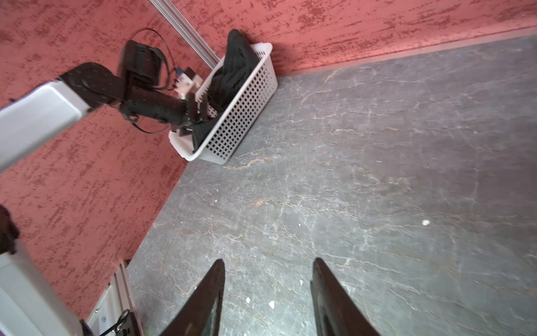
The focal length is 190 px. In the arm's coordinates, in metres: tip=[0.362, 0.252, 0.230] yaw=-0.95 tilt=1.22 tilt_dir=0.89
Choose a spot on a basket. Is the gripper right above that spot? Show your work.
Basket: at (241, 116)
Where the gripper would land: (364, 300)
Offset right in the picture ≈ -0.170 m
Offset up in the picture ≈ 0.377 m
Picture right, in the arm's axes = (cos(yaw), sin(yaw)) = (cos(-0.95), sin(-0.95)) = (0.582, -0.813)
Picture up, in the arm's axes = (-sin(yaw), cos(yaw)) = (0.813, 0.582)
Move = offset right * picture right + offset up * picture up = -0.170 * (0.582, -0.813) + 0.377 * (0.813, 0.582) = (0.208, 0.358) m
New position = tip + move = (0.362, 0.252) + (0.208, 0.358) = (0.570, 0.610) m
Distance to move = sqrt(0.208^2 + 0.358^2) = 0.414 m
Lined up (within 0.02 m)? 0.414 >= 0.02, so no
